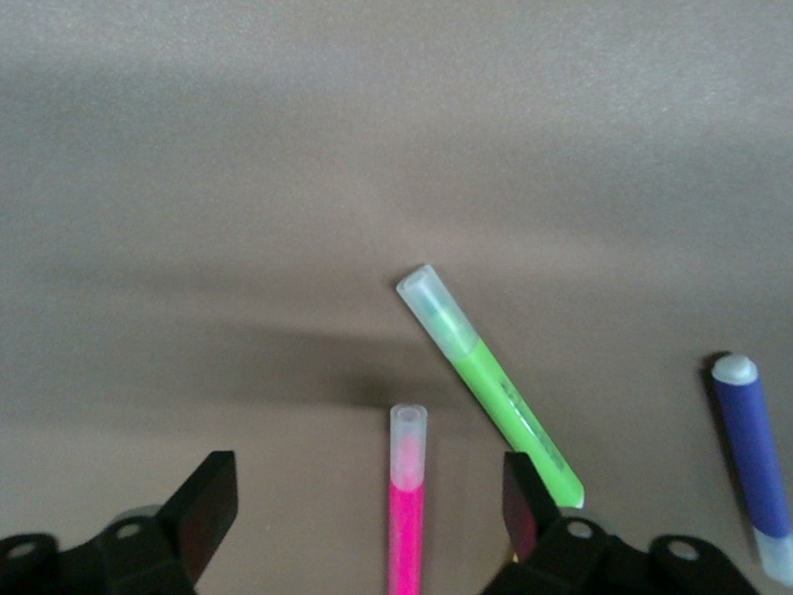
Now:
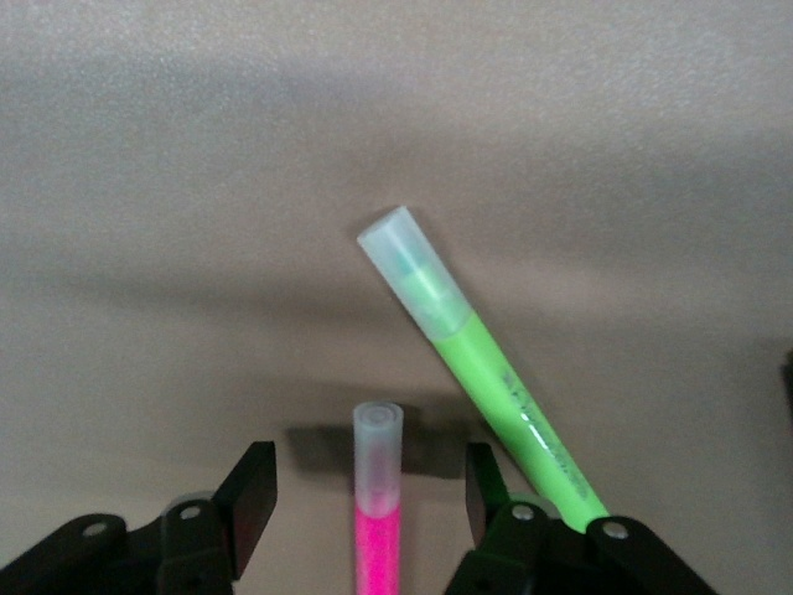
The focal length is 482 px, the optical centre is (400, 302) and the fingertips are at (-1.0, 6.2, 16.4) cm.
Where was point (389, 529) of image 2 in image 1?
[417, 499]
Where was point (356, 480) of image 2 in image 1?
[391, 462]
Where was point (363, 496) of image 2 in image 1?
[397, 475]
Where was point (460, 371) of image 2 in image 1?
[470, 380]
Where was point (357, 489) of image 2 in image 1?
[391, 468]
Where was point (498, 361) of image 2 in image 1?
[498, 372]
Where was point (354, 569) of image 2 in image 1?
[388, 529]
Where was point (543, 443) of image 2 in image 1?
[530, 430]
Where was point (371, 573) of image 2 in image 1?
[403, 534]
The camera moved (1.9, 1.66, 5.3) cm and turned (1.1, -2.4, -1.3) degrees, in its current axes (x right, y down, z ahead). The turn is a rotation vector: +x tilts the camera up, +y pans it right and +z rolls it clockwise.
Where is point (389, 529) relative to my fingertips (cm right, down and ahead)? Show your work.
Match in image 1: (417, 499)
Lens distortion: small
Without the rotation = (417, 499) rotated by (-1.1, 2.4, 1.3) degrees = (433, 511)
Shift in x = 433 - 389 = 44 px
Pixels from centre = 433 - 400 = 33 px
Depth = (focal length × move right - pixels from centre × move ahead) / shift = (482 × 1.9 - 33 × 5.3) / 44 = (915.8 - 174.9) / 44 = 740.9 / 44 = 16.8 cm
Right of the camera = (x - centre x) × depth / focal length = (389 - 400) × 16.8 / 482 = -0.4 cm
Down from the camera = (y - centre y) × depth / focal length = (529 - 302) × 16.8 / 482 = 7.9 cm
Offset = (right, down, depth) - fingertips = (-0.4, 7.9, 16.8) - (-1.0, 6.2, 16.4) = (0.6, 1.7, 0.4) cm
Between the fingers? maybe
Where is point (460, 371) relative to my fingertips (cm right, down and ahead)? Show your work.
Match in image 1: (470, 380)
Lens distortion: small
Without the rotation = (470, 380) rotated by (-1.1, 2.4, 1.3) degrees = (489, 392)
Shift in x = 489 - 460 = 29 px
Pixels from centre = 489 - 400 = 89 px
Depth = (focal length × move right - pixels from centre × move ahead) / shift = (482 × 1.9 - 89 × 5.3) / 29 = (915.8 - 471.7) / 29 = 444.1 / 29 = 15.3 cm
Right of the camera = (x - centre x) × depth / focal length = (460 - 400) × 15.3 / 482 = 1.9 cm
Down from the camera = (y - centre y) × depth / focal length = (371 - 302) × 15.3 / 482 = 2.2 cm
Offset = (right, down, depth) - fingertips = (1.9, 2.2, 15.3) - (-1.0, 6.2, 16.4) = (2.9, -4.0, -1.1) cm
Between the fingers? no
